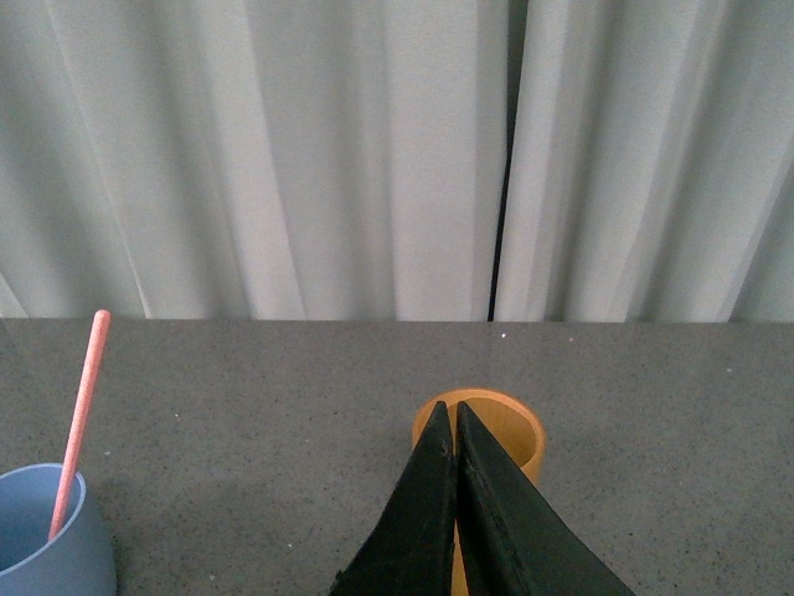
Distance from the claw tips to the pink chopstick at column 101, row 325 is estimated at 23.1 cm.
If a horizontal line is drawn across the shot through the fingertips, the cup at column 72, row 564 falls below it.
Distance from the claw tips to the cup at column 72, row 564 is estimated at 29.9 cm.
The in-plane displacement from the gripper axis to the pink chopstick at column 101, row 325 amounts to 16.6 cm to the left and 7.1 cm down.
